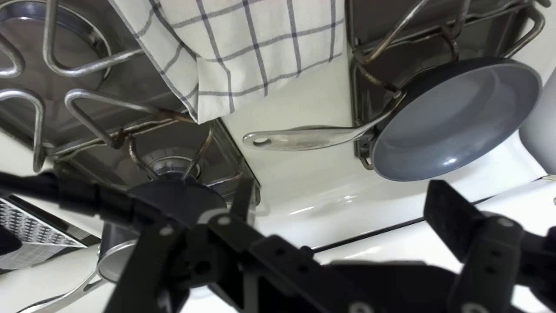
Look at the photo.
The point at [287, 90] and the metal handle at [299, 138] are 118 millimeters apart.
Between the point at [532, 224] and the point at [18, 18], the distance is 686 millimeters.
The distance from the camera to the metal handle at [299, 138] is 293 millimeters.
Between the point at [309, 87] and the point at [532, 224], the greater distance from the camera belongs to the point at [532, 224].
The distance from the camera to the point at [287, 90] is 391 millimeters.
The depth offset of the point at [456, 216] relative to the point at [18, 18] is -134 millimeters.
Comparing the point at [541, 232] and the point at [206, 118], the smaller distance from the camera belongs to the point at [206, 118].
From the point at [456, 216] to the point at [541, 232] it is 486 millimeters.
